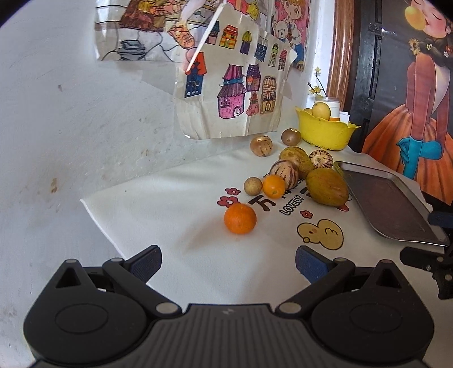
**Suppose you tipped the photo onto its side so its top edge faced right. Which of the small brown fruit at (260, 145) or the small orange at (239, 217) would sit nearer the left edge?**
the small orange

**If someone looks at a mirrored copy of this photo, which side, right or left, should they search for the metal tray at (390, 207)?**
left

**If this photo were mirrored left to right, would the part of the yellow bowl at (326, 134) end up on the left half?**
yes

